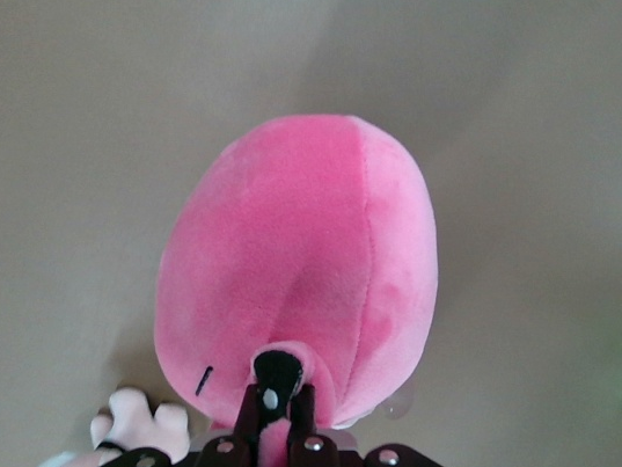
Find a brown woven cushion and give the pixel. I don't see the brown woven cushion anywhere in the frame.
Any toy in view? yep
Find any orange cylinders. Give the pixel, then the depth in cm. I can't find the orange cylinders in this picture.
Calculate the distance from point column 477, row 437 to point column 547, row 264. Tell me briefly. Point column 477, row 437 and point column 547, row 264 sit about 25.5cm from each other.
